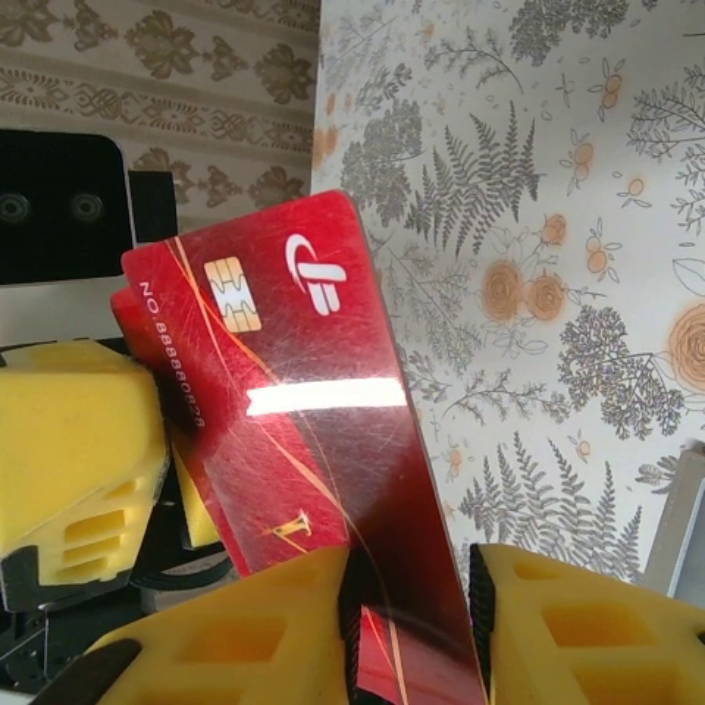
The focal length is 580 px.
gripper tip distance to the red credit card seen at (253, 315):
4.8 centimeters
